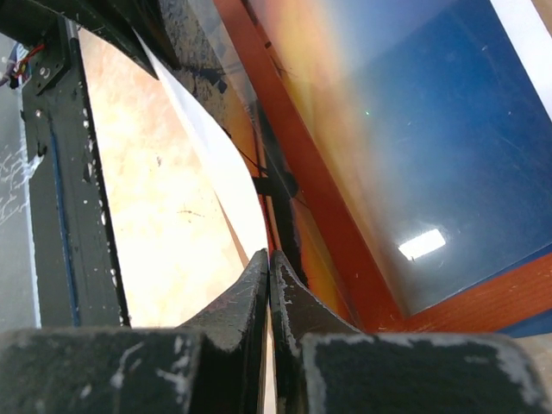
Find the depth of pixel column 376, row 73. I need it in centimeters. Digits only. 24.5
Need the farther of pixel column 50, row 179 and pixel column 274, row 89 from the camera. pixel column 50, row 179
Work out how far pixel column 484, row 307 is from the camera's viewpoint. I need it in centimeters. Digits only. 17.0
